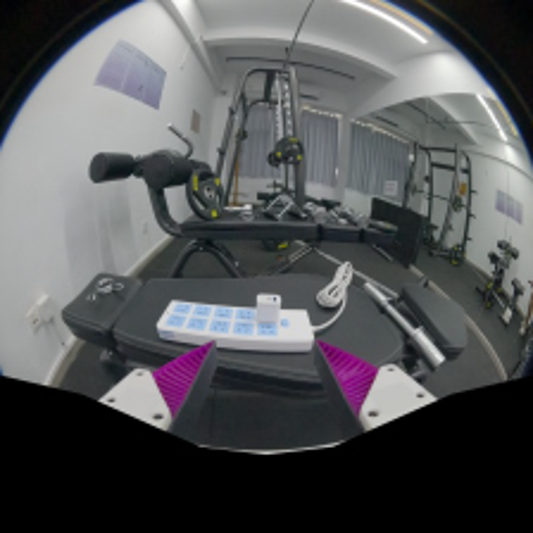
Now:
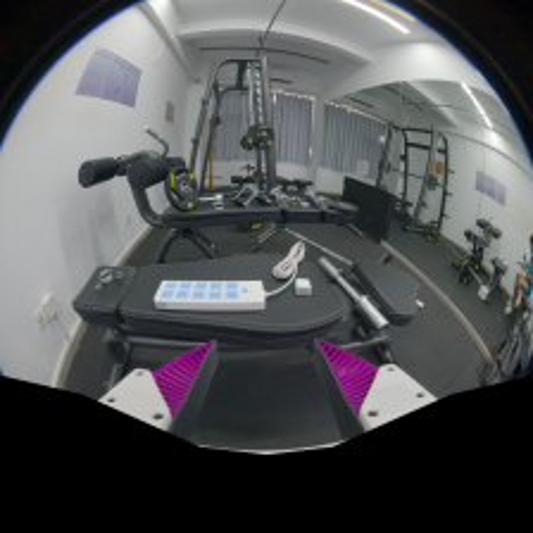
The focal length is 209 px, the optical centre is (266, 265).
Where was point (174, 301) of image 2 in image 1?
[185, 331]
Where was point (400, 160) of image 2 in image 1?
[425, 181]
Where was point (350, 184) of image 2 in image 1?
[379, 205]
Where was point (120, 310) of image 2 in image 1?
[113, 332]
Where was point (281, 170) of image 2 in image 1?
[308, 189]
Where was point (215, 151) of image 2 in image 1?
[241, 166]
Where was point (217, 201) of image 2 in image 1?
[246, 211]
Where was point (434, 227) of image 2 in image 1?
[458, 250]
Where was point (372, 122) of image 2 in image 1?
[397, 142]
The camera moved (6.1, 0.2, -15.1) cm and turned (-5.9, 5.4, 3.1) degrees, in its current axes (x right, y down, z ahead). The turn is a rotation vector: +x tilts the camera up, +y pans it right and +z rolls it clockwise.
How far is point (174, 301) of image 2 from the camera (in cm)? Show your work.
Same point in image 1: (185, 331)
Lens distortion: too large to triangulate
Depth by eye ≈ 49.2 cm
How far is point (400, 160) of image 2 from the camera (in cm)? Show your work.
Same point in image 1: (425, 181)
Lens distortion: too large to triangulate
Depth by eye ≈ 385.4 cm
